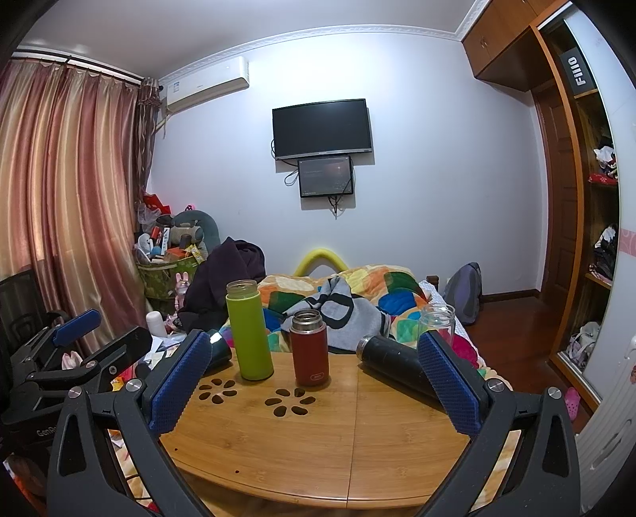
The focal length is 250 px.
The scene depth at pixel <313, 318> is 38.0 cm.
The distance between the camera and pixel <359, 354> comes out to 42.2 cm.
From the viewpoint of this photo, pixel <282, 433> is 28.1 cm away.
Given pixel <500, 253> and pixel <164, 333>, the farther one from the lens is pixel <500, 253>.
Looking through the camera, pixel <465, 276> is about 160.2 cm away.
Measured from the camera, pixel <329, 99> is 163.7 cm away.
